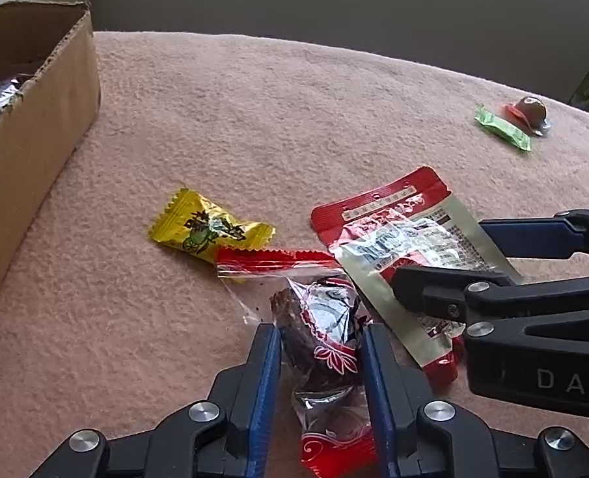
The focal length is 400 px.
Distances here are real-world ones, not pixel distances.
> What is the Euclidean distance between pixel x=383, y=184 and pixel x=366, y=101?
7.0 cm
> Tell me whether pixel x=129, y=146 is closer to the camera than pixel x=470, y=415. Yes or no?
no
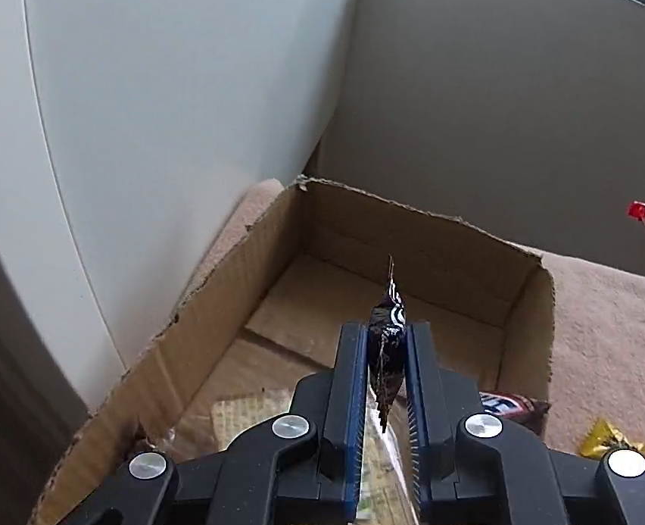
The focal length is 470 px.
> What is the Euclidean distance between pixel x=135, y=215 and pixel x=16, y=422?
21.7 cm
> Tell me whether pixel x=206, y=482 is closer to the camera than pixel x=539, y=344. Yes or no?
yes
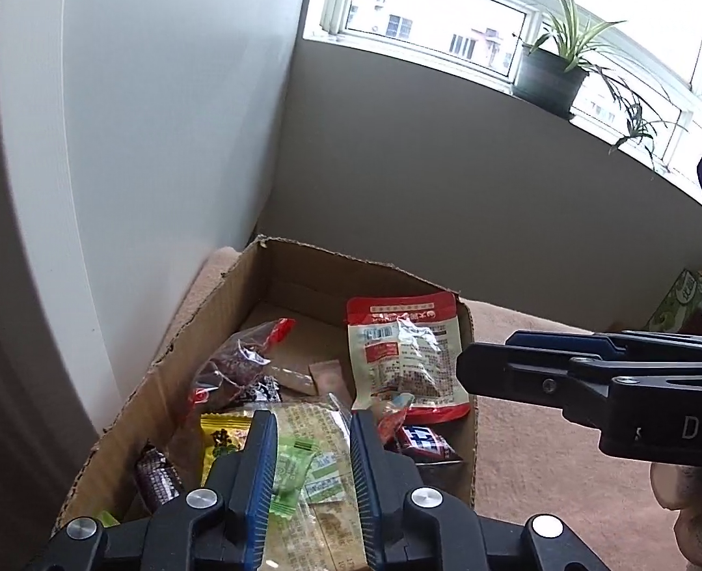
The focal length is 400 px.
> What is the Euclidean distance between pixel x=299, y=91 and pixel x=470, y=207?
39.8 cm
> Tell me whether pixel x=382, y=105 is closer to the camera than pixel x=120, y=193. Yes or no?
no
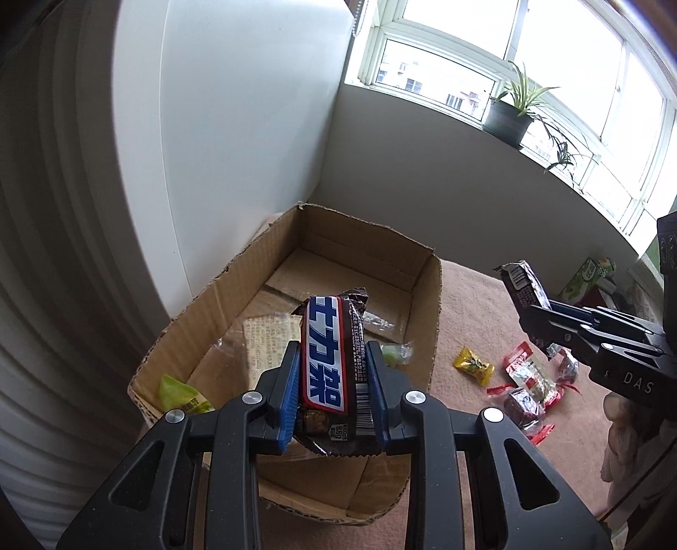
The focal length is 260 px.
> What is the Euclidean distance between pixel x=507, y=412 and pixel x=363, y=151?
67.3 cm
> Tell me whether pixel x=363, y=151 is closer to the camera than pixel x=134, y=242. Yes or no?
no
